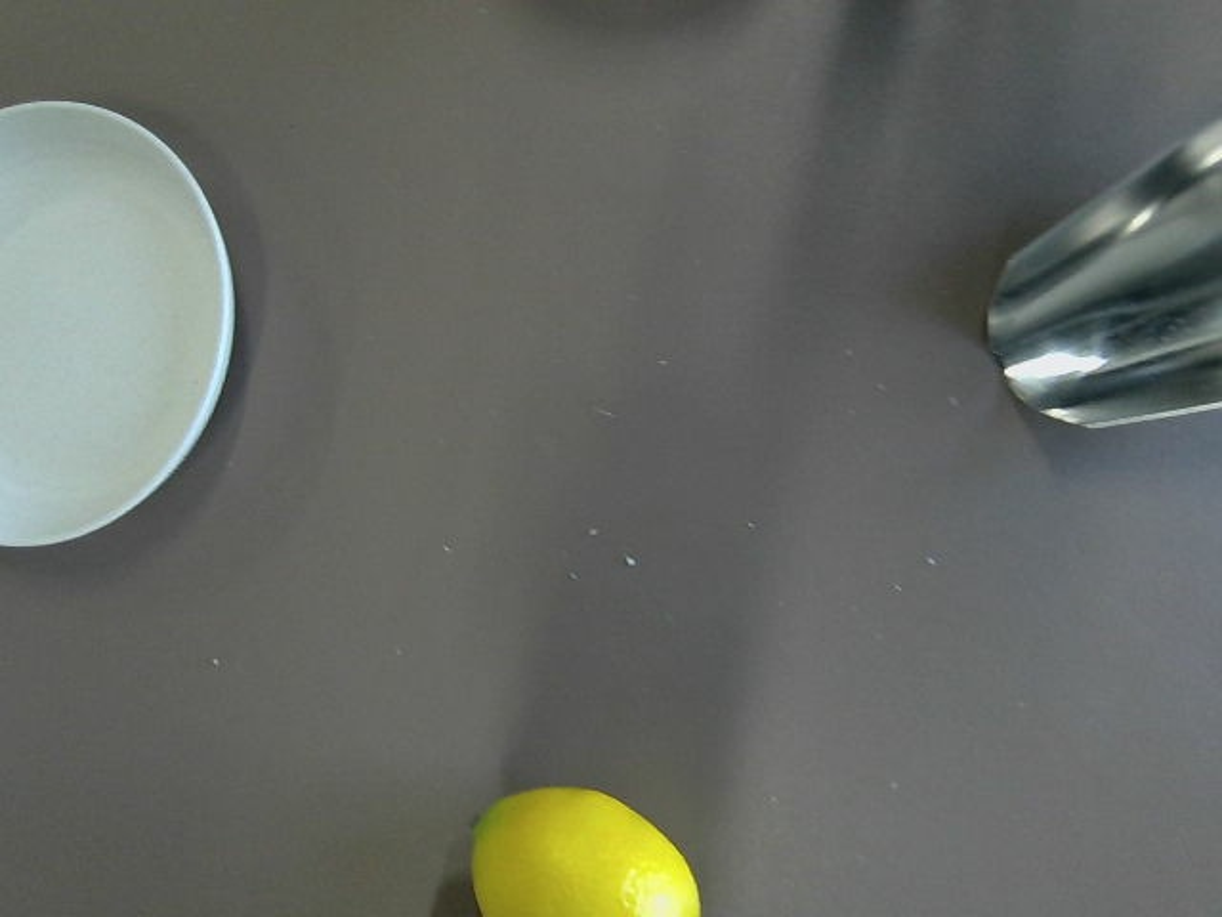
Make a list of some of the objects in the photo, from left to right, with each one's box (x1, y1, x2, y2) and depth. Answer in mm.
white bowl: [0, 101, 233, 546]; 415 mm
yellow lemon: [472, 787, 699, 917]; 313 mm
shiny metal cup: [987, 122, 1222, 426]; 326 mm

